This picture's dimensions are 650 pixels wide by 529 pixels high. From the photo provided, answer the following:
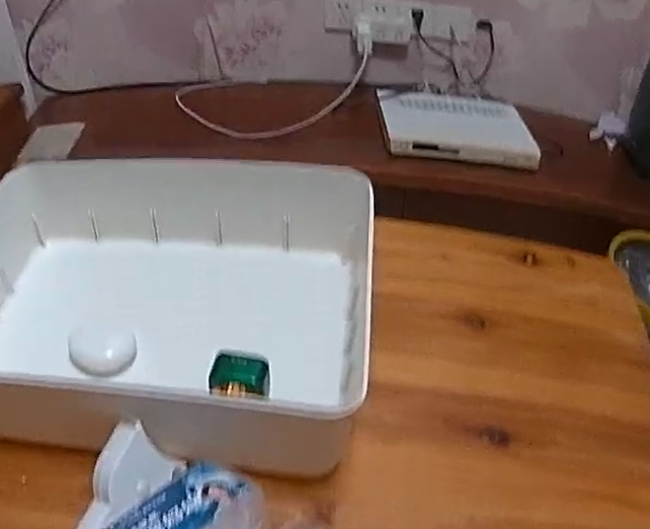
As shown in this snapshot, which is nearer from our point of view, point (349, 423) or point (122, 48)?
point (349, 423)

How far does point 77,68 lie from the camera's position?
1.470 meters

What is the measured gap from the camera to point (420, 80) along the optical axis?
1.498 metres

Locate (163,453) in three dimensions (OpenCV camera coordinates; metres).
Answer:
(-0.102, 0.119, 0.374)

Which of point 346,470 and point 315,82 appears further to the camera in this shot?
point 315,82

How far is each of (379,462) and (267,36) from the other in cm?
124.7

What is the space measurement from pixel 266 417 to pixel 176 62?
132.3 centimetres

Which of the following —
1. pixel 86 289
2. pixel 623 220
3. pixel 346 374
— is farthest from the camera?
pixel 623 220

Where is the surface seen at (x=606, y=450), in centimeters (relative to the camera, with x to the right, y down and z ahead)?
(21.7, 12.0, 42.4)

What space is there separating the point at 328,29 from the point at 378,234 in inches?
39.10

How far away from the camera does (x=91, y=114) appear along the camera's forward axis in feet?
4.616

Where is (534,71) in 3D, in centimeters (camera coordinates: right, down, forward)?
(52.5, -50.4, 145.4)

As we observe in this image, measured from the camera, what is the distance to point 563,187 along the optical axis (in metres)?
1.240

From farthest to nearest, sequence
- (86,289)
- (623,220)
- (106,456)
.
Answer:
(623,220), (86,289), (106,456)

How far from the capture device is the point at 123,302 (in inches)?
19.50

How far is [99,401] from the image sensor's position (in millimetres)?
338

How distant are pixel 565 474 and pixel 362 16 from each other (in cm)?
123.0

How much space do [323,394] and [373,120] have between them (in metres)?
1.034

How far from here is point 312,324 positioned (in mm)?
487

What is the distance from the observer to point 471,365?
0.473 metres

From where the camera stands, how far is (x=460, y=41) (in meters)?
1.421

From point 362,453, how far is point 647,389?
0.863 ft

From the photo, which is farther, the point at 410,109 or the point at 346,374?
the point at 410,109
